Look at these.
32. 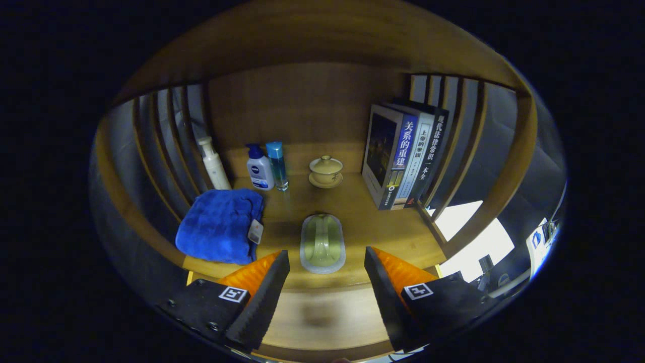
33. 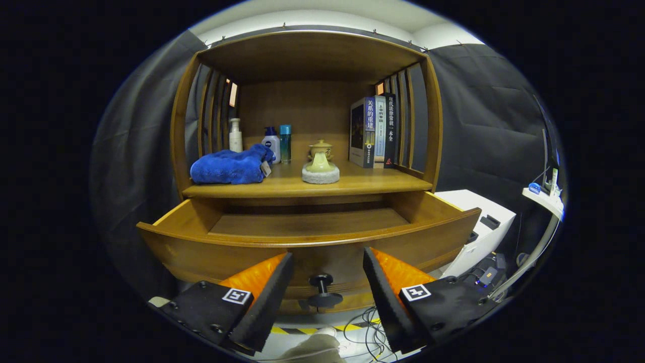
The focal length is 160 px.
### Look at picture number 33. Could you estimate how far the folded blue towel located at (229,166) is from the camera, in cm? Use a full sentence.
Relative to the camera, the folded blue towel located at (229,166) sits at a depth of 28.5 centimeters.

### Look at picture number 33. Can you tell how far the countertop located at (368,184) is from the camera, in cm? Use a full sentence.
Relative to the camera, the countertop located at (368,184) sits at a depth of 31.5 centimeters.

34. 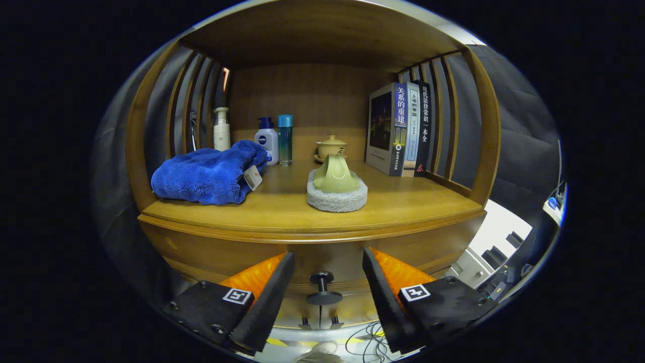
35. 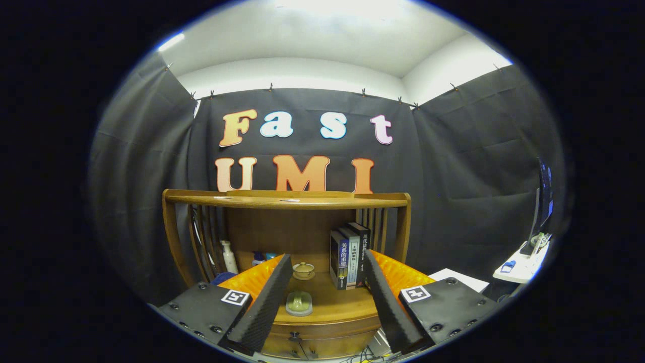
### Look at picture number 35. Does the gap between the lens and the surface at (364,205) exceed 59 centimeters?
nope

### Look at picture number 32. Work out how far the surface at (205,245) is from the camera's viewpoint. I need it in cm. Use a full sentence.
The image puts the surface at (205,245) at a depth of 21.0 centimeters.

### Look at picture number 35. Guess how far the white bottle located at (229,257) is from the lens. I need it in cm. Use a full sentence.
As far as I can tell, the white bottle located at (229,257) is 50.4 centimeters from the camera.

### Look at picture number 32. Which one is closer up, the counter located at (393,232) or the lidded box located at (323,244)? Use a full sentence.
In the comparison between the counter located at (393,232) and the lidded box located at (323,244), the closer to the camera is the lidded box.

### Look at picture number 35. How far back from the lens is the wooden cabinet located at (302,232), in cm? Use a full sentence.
From the lens, the wooden cabinet located at (302,232) is about 65.3 centimeters away.

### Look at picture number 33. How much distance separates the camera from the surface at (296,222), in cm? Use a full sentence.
The distance between the lens and the surface at (296,222) is 39.2 centimeters.

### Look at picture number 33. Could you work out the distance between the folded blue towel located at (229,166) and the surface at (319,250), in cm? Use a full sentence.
In the real scene, the folded blue towel located at (229,166) and the surface at (319,250) are separated by 26.4 centimeters, point to point.

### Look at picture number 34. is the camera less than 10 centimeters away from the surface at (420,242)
nope

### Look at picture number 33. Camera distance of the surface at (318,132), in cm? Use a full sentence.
From the lens, the surface at (318,132) is about 59.4 centimeters away.

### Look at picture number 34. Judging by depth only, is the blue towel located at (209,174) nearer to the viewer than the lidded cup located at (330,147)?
yep

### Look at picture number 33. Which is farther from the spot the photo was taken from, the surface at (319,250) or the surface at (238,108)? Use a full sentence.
Comparing the surface at (319,250) with the surface at (238,108), the object at greater depth is the surface at (238,108).

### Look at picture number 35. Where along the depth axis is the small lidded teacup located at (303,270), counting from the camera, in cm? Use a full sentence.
The depth at the small lidded teacup located at (303,270) is 55.9 centimeters.

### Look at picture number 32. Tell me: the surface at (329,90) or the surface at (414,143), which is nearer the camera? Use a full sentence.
The surface at (329,90) and the surface at (414,143) differ in depth, and the closer of them is the surface at (414,143).

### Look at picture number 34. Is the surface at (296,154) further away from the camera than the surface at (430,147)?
yep

